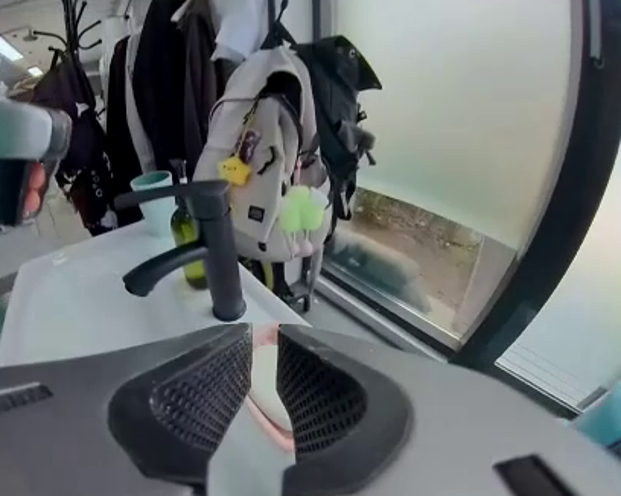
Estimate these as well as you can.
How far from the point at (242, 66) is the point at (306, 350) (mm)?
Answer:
637
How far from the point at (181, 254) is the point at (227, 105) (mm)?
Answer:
439
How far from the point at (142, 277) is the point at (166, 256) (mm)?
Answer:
30
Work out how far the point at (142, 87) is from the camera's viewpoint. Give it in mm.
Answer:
501
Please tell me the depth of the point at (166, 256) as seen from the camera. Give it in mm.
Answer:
189
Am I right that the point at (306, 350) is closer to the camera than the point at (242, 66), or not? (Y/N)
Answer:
Y
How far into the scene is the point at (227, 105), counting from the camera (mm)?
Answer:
457
